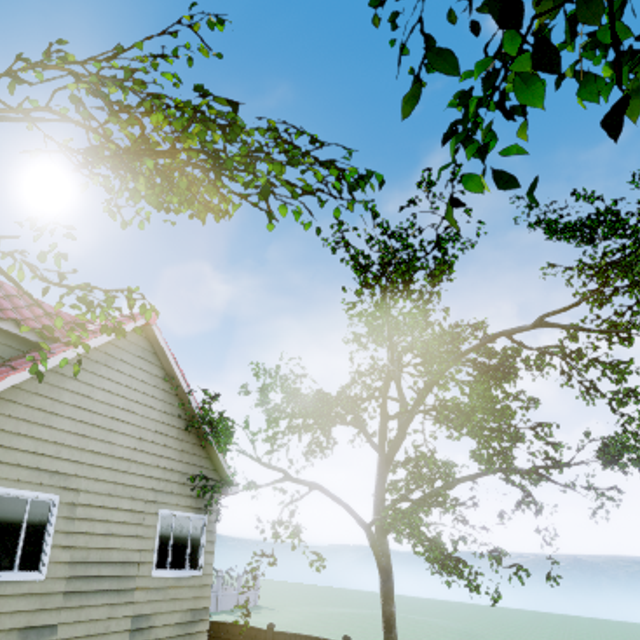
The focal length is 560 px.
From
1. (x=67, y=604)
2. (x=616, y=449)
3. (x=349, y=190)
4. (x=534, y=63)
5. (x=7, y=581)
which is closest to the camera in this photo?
(x=534, y=63)

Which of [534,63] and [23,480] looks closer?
[534,63]

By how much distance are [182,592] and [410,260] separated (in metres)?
9.19

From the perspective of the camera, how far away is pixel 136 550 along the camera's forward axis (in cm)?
1111

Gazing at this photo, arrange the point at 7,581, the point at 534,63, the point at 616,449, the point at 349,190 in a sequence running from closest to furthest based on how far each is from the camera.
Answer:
the point at 534,63 → the point at 349,190 → the point at 7,581 → the point at 616,449

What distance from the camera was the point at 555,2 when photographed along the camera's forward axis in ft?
7.83

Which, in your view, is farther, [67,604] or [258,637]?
[258,637]

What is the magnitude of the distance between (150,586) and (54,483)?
11.9 feet

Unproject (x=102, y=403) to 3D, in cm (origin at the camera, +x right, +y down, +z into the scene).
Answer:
(-444, 170, 1066)

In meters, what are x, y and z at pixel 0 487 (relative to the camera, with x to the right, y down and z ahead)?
(-5.17, 2.72, 8.24)

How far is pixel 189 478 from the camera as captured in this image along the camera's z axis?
501 inches

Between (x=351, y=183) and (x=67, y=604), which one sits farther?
(x=67, y=604)

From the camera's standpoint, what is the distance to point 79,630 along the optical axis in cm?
941

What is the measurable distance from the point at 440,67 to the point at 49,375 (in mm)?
9088

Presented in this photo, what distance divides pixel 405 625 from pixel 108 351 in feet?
128

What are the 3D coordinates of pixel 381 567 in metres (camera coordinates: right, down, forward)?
(1.59, 7.09, 16.35)

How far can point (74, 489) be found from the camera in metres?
9.71

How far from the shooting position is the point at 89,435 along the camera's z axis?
10.2 metres

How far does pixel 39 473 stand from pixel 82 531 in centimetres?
155

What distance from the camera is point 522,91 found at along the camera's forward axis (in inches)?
94.1

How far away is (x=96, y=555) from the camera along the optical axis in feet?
32.9

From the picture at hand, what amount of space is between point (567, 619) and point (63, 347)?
68185 mm

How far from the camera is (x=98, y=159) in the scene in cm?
598
